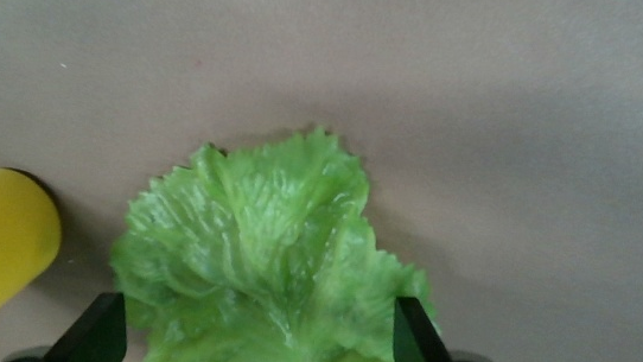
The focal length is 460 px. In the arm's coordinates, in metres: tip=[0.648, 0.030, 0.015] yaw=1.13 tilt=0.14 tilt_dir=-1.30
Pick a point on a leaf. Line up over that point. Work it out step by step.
Leaf: pixel (268, 293)
Where the gripper would land: (266, 297)
Error right in the picture ≈ 0.000 m
Error up in the picture ≈ 0.001 m
Picture right, in the arm's axes = (cos(yaw), sin(yaw)) = (cos(1.13), sin(1.13)) = (0.427, 0.904)
Picture up, in the arm's axes = (-sin(yaw), cos(yaw)) = (-0.904, 0.427)
Move = error right * picture right + error up * picture up = 0.000 * (0.427, 0.904) + 0.001 * (-0.904, 0.427) = (-0.001, 0.000) m
Goal = tip + move = (0.648, 0.030) + (-0.001, 0.000) = (0.647, 0.030) m
Distance to move = sqrt((-0.001)^2 + 0.000^2) = 0.001 m
Already lined up (within 0.02 m)? 0.001 < 0.02, so yes
